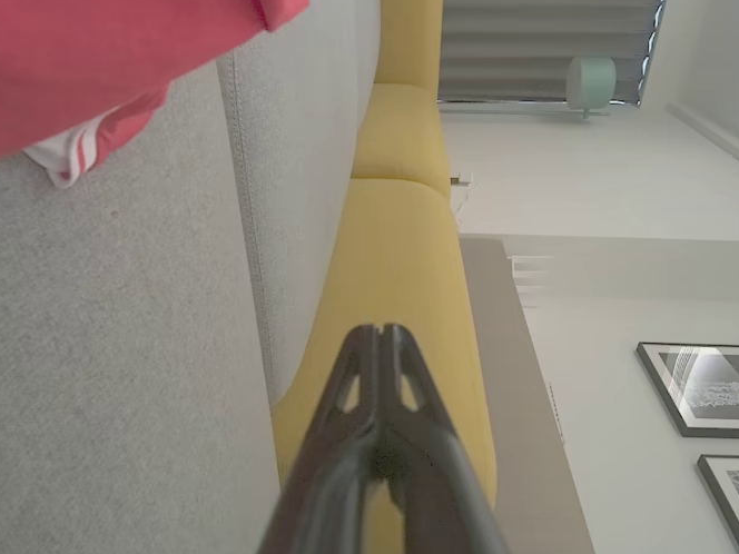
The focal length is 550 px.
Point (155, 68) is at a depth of 0.13 m.
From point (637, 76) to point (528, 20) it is 0.84 m.
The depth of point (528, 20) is 3.44 m.
